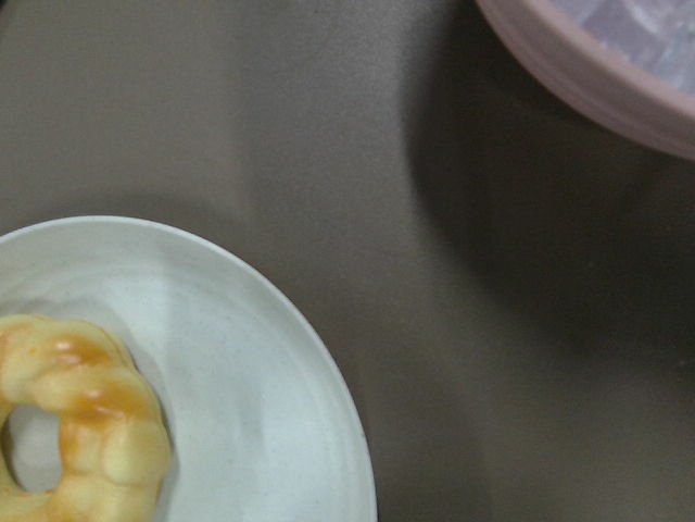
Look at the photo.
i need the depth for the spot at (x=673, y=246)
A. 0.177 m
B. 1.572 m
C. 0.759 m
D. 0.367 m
A

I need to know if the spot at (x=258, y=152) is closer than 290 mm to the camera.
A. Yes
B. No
A

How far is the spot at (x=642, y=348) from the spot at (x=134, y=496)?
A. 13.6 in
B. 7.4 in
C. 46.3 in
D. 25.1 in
B

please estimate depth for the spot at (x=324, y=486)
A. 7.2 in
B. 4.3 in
A

